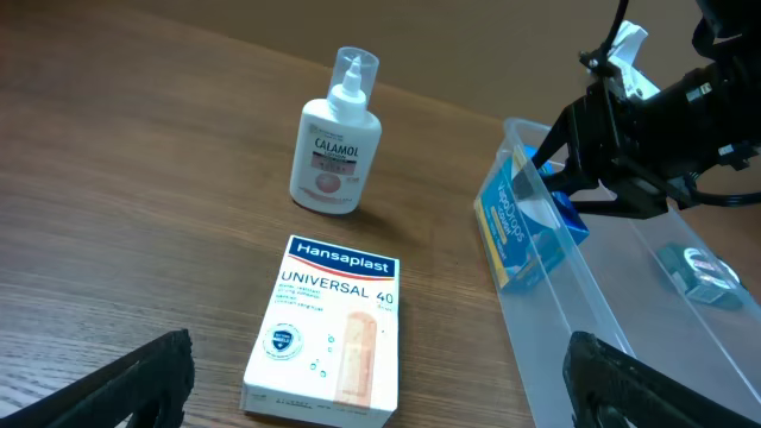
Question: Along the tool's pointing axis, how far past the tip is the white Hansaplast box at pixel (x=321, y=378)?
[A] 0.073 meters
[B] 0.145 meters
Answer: A

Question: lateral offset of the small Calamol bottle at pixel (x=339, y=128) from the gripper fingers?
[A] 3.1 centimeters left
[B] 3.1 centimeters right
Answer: A

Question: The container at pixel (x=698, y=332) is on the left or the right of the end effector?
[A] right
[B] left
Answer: A

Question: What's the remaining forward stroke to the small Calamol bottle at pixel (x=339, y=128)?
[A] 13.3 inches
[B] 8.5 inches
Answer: B

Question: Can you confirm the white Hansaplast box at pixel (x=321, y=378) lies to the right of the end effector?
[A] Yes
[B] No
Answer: B

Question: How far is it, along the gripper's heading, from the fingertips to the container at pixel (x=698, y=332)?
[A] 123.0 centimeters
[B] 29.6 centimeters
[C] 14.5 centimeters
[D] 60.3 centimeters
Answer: C

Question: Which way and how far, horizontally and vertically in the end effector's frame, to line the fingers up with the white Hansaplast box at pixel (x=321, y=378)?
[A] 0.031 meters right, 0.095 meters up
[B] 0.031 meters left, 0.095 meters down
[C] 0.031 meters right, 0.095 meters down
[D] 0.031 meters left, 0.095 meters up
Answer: B

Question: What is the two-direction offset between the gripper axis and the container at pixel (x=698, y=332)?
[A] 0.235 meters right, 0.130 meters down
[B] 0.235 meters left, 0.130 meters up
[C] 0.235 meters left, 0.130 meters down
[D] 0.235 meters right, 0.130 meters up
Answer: A

